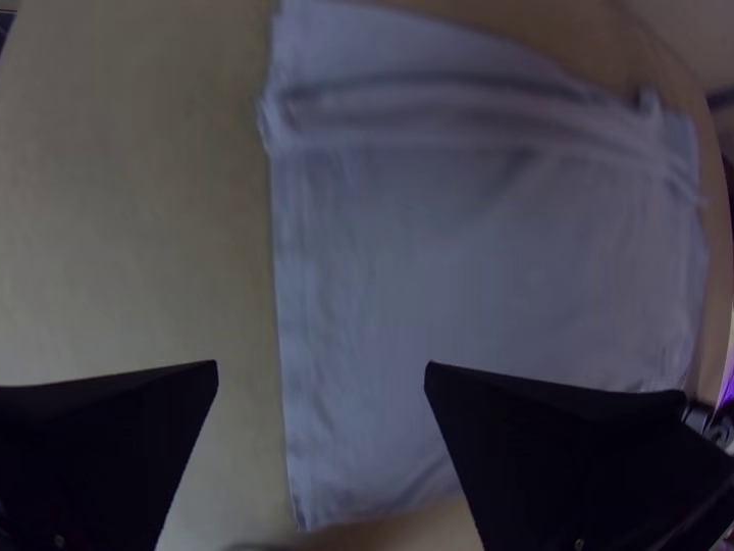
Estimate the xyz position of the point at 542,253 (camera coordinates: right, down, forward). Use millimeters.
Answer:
(152, -19, 276)

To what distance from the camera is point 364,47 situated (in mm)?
237

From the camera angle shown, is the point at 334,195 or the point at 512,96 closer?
the point at 334,195

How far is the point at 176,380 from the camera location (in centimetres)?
7.4

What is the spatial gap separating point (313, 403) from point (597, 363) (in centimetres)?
28.6

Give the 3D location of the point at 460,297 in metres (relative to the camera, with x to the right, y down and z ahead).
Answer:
(0.069, 0.016, 0.255)

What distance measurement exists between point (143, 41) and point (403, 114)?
0.216 m

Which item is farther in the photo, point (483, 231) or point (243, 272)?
point (483, 231)

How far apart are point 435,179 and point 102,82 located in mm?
269

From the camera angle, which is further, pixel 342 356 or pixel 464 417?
pixel 342 356

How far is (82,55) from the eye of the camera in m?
0.175

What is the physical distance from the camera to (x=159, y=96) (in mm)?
196

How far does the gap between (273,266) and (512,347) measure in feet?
0.644

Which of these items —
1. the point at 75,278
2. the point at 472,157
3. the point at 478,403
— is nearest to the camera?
the point at 478,403

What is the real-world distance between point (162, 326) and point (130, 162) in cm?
11.6

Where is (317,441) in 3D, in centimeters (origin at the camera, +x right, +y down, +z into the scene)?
(-3.3, 11.8, 23.0)

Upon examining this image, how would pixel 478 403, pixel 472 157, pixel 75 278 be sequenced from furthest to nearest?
pixel 472 157 → pixel 75 278 → pixel 478 403

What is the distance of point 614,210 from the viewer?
1.007ft

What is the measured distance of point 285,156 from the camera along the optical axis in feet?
0.729

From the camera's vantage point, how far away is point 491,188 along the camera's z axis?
0.262 meters

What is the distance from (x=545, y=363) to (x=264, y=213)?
262mm

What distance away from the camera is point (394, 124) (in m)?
0.241

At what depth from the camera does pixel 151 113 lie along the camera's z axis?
19.5 cm
